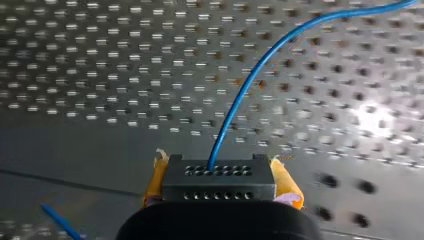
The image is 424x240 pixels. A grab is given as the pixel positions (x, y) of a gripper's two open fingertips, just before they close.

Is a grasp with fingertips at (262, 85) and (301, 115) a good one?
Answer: No

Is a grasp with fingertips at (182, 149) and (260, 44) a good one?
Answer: No

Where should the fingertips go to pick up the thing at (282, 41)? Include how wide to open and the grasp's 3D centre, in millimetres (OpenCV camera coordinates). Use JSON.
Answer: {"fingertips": [[254, 40], [285, 69]], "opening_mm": 26, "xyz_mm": [36, -46, 190]}

